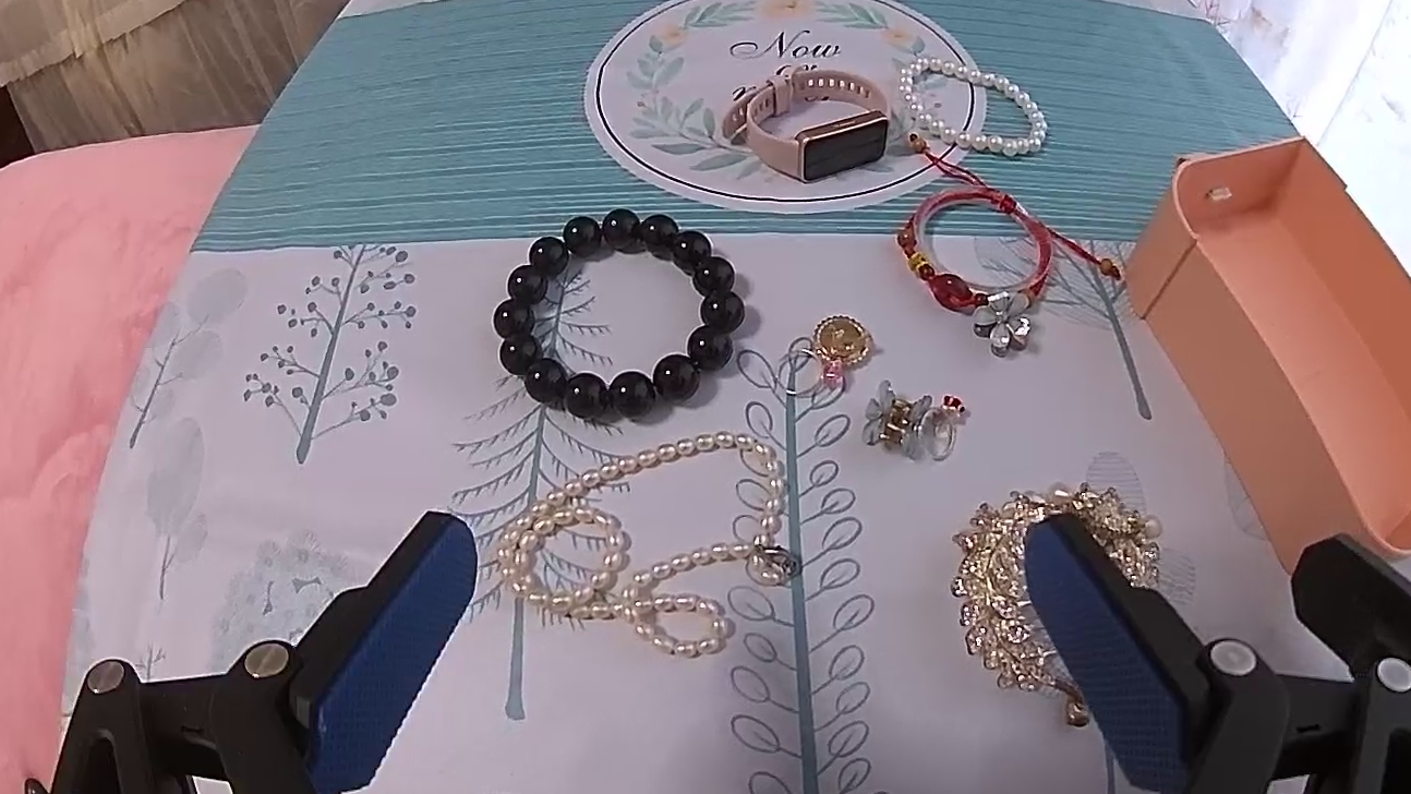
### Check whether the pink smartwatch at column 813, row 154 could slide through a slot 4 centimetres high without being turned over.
yes

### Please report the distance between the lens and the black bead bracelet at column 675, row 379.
21.5 centimetres

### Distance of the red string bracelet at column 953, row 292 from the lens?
23.5 centimetres

